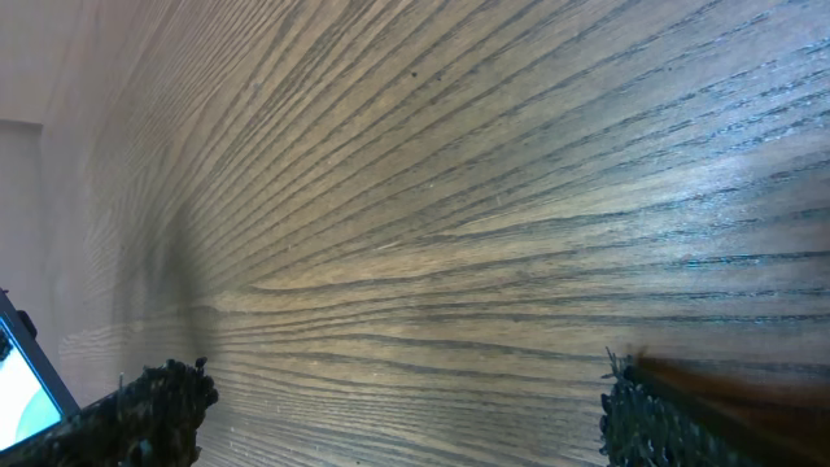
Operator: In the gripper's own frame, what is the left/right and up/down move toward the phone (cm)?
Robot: left 19, then down 9
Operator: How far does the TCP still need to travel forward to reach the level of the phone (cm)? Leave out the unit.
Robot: 8
